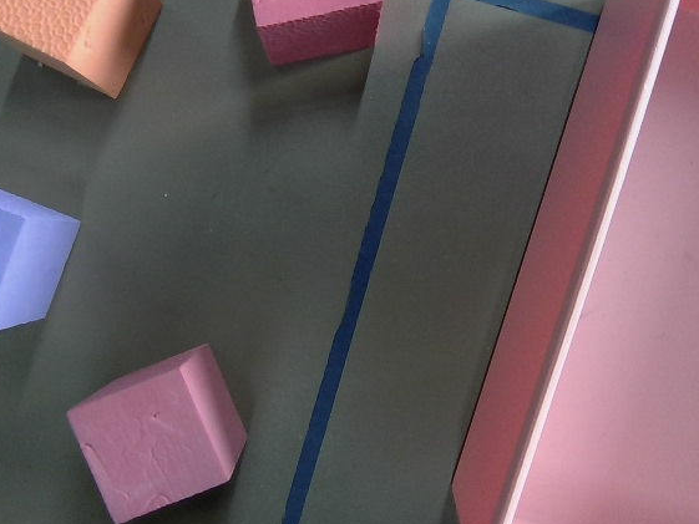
What's nearer the camera in this picture, pixel <533, 364> or pixel <495, 233>?
Answer:
pixel <533, 364>
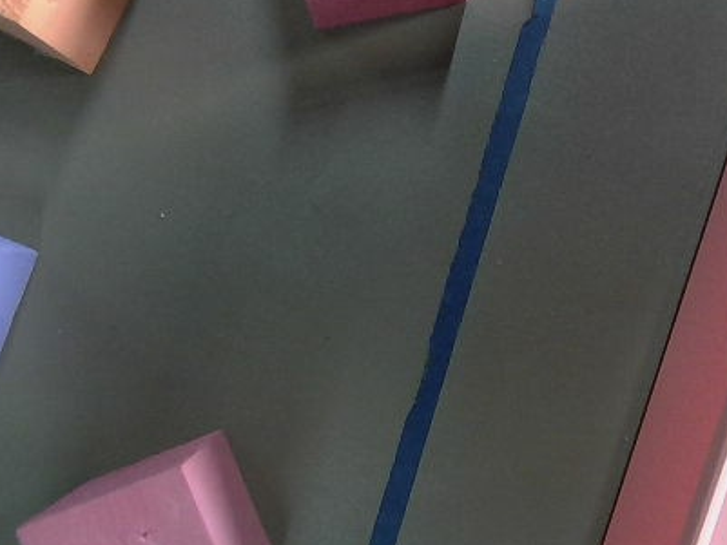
What's nearer the camera in this picture, pixel <158, 518> or pixel <513, 451>?
Answer:
pixel <158, 518>
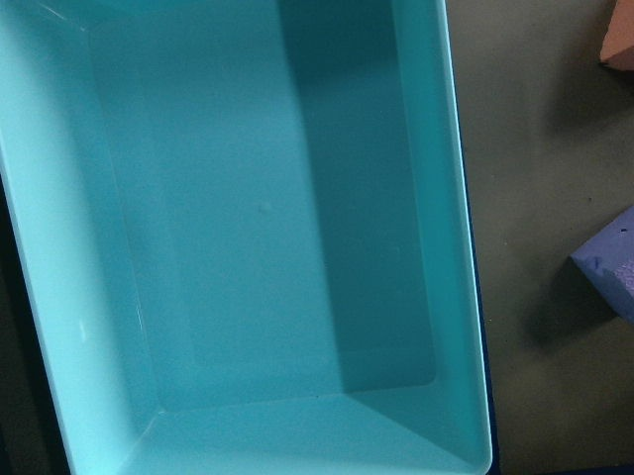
What's nearer the camera in this picture, pixel <84, 433> or pixel <8, 368>?
Answer:
pixel <84, 433>
